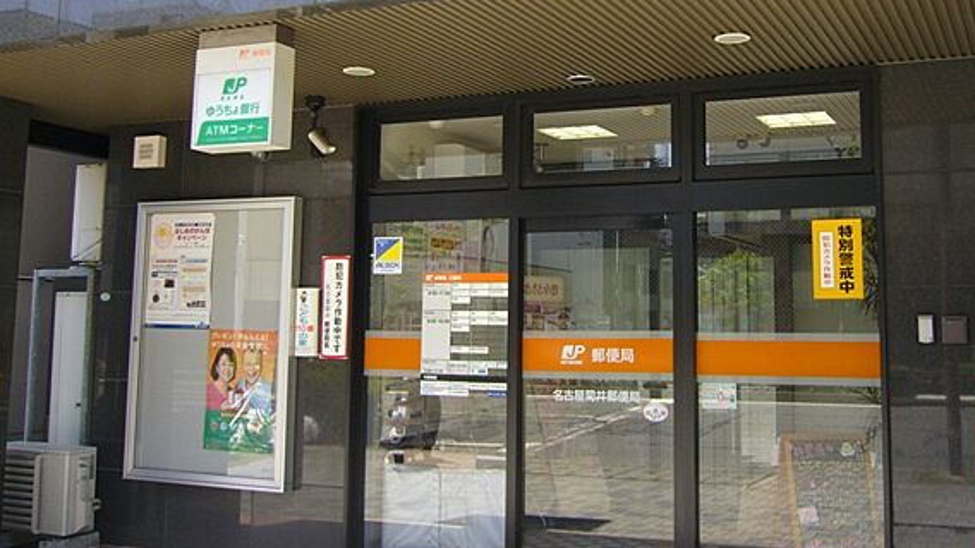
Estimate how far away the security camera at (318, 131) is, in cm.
660.2
